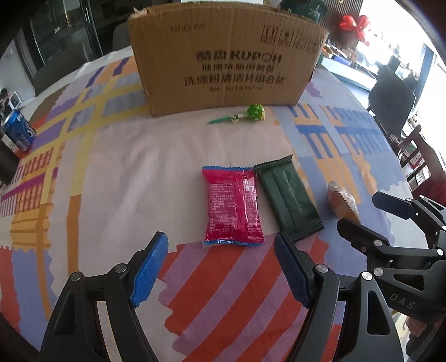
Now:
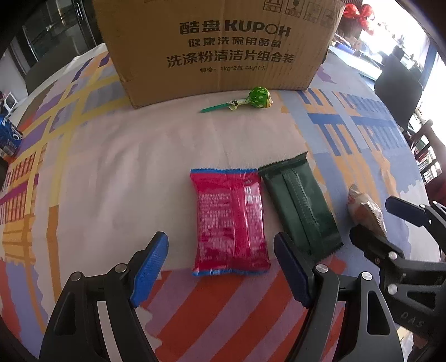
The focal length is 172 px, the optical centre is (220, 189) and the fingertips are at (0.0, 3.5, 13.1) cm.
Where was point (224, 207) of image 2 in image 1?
[229, 192]
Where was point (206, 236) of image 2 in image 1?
[214, 213]
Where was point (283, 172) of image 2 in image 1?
[272, 169]
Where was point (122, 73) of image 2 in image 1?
[147, 87]
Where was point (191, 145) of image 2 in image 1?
[201, 149]
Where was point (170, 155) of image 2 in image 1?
[185, 155]
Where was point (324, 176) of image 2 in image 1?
[307, 174]
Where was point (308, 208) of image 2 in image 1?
[293, 197]
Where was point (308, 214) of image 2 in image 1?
[293, 201]
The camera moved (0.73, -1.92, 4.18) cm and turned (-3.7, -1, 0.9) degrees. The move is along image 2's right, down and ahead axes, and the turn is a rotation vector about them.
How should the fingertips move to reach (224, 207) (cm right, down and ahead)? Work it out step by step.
In image 1: (229, 192)
Lens distortion: small
Without the rotation = (229, 192) rotated by (3.7, 1, -0.9) degrees = (232, 181)
Shift in y = 181 - 207 = -26 px
Pixels from centre = 181 - 189 = -8 px
Depth = (focal length × move down - pixels from centre × move ahead) / shift = (172 × (-1.92) - (-8) × 4.18) / (-26) = (-330.24 - (-33.44)) / (-26) = -296.8 / (-26) = 11.4 cm
Right of the camera = (x - centre x) × depth / focal length = (224 - 220) × 11.4 / 172 = 0.3 cm
Down from the camera = (y - centre y) × depth / focal length = (207 - 189) × 11.4 / 172 = 1.2 cm
From the fingertips = (right, down, depth) - fingertips = (0.3, 1.2, 11.4) - (0.0, 3.5, 13.1) = (0.3, -2.3, -1.7) cm
Would closing now pinch that exact spot? no
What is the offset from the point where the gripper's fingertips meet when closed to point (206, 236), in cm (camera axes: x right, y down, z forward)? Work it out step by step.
In image 1: (214, 213)
Lens distortion: small
Without the rotation = (214, 213) rotated by (3.7, 1, -0.9) degrees = (217, 202)
Shift in y = 202 - 236 = -34 px
Pixels from centre = 202 - 189 = 13 px
Depth = (focal length × move down - pixels from centre × move ahead) / shift = (172 × (-1.92) - 13 × 4.18) / (-34) = (-330.24 - 54.34) / (-34) = -384.58 / (-34) = 11.3 cm
Right of the camera = (x - centre x) × depth / focal length = (206 - 220) × 11.3 / 172 = -0.9 cm
Down from the camera = (y - centre y) × depth / focal length = (236 - 189) × 11.3 / 172 = 3.1 cm
From the fingertips = (right, down, depth) - fingertips = (-0.9, 3.1, 11.3) - (0.0, 3.5, 13.1) = (-0.9, -0.4, -1.8) cm
Would closing now pinch that exact spot? yes
